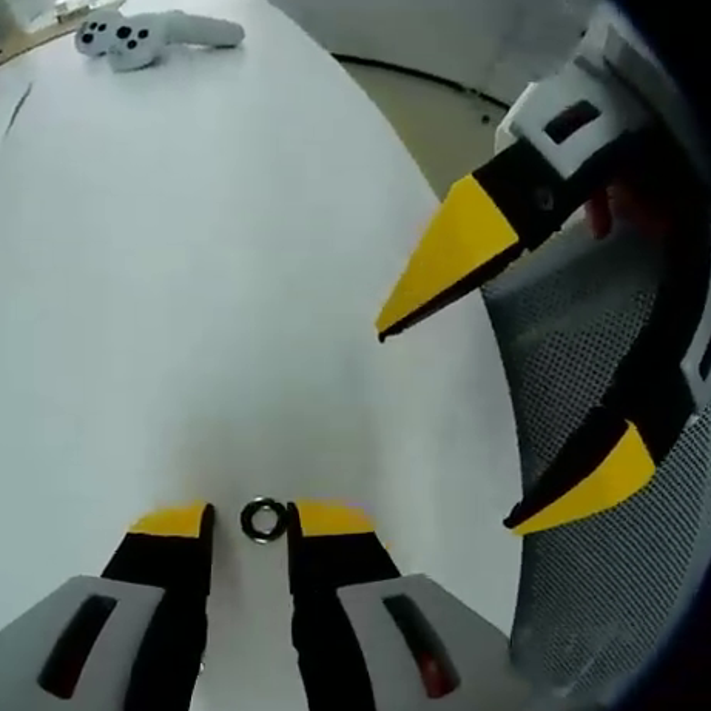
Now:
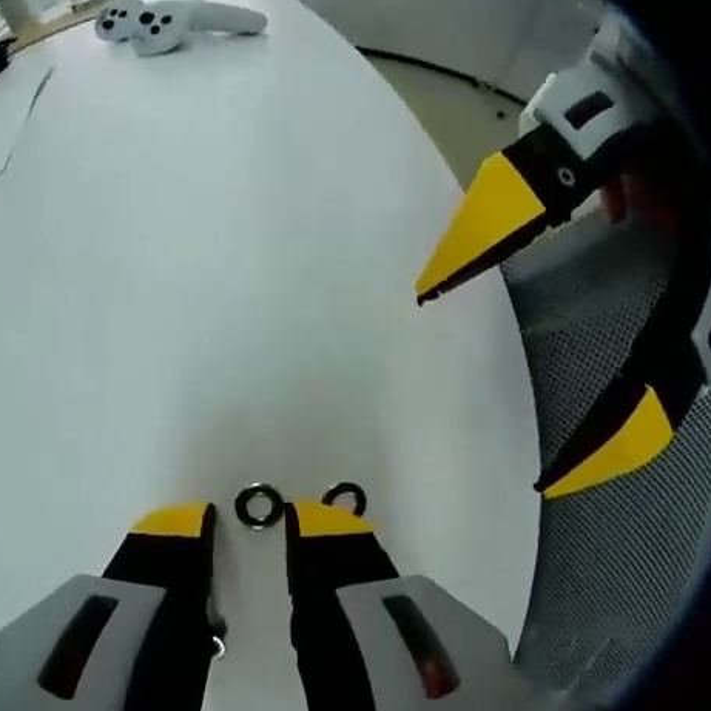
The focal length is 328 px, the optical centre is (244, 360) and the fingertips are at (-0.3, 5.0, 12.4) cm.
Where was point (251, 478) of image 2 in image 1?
[251, 492]
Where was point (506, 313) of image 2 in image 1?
[485, 331]
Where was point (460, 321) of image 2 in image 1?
[439, 339]
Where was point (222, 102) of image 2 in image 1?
[200, 117]
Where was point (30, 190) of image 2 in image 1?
[11, 207]
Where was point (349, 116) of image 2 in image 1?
[325, 130]
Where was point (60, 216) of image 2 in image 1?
[42, 234]
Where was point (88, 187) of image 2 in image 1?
[67, 205]
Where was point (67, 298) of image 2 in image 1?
[51, 316]
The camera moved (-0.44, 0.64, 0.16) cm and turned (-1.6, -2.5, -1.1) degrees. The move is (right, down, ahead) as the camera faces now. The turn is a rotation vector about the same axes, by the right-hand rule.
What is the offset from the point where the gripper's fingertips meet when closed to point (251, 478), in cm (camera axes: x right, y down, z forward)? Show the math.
Match in image 1: (251, 492)
Lens distortion: too large to triangulate
Depth ≈ 12.7 cm
Right of the camera ≈ 0.3 cm
Down from the camera ≈ 4.8 cm
From the fingertips = (right, down, depth) - fingertips = (0.3, 4.8, 12.7) - (-0.3, 5.0, 12.4) = (0.6, -0.2, 0.3) cm
Between the fingers? yes
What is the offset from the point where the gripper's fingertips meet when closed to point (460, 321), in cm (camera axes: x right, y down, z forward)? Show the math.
Match in image 1: (439, 339)
Lens distortion: too large to triangulate
Depth ≈ 13.8 cm
Right of the camera ≈ 10.9 cm
Down from the camera ≈ -2.0 cm
From the fingertips = (right, down, depth) - fingertips = (10.9, -2.0, 13.8) - (-0.3, 5.0, 12.4) = (11.2, -7.0, 1.4) cm
Between the fingers? no
